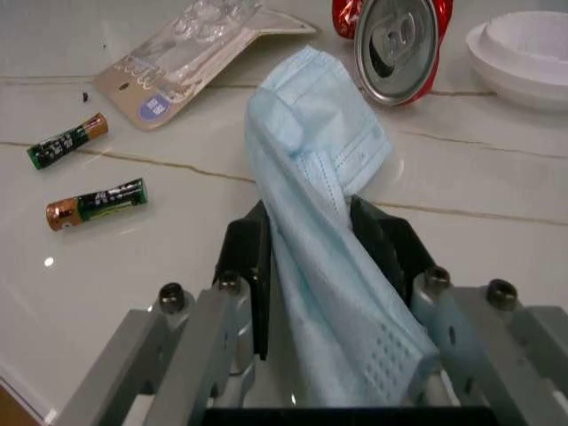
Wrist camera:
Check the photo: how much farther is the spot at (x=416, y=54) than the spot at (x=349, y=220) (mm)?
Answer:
38 mm
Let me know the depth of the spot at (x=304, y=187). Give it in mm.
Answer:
112 mm
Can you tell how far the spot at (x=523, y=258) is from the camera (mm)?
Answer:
114 mm
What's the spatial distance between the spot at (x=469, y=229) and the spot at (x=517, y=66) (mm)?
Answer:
107 mm
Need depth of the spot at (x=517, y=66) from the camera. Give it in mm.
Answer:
173 mm
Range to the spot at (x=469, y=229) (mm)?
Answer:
125 mm
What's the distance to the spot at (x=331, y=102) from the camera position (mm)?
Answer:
138 mm
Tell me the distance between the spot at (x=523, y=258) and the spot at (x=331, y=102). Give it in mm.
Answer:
93 mm
